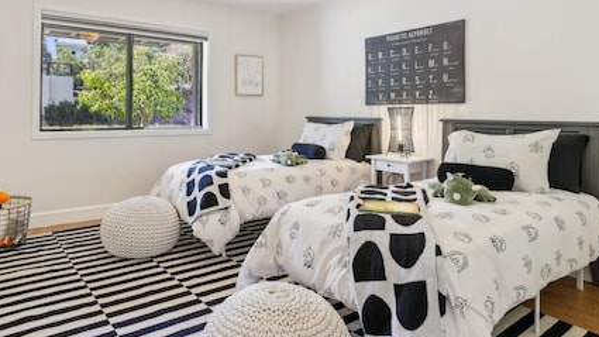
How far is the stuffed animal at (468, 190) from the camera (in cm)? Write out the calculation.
Endpoints: (441, 182), (493, 202)
Physical size ≈ 31.0 cm
Size in the image = √((493 - 441)² + (202 - 182)²) = 56 px
Focal length ≈ 410 px
Depth = focal length · physical size / size in the image = 410 · 31.0 / 56 = 227.0 cm
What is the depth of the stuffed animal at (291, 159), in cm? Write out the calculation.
Endpoints: (271, 158), (305, 158)
Physical size ≈ 31.2 cm
Size in the image = 305 - 271 = 34 px
Depth = focal length · physical size / size in the image = 410 · 31.2 / 34 = 376.2 cm
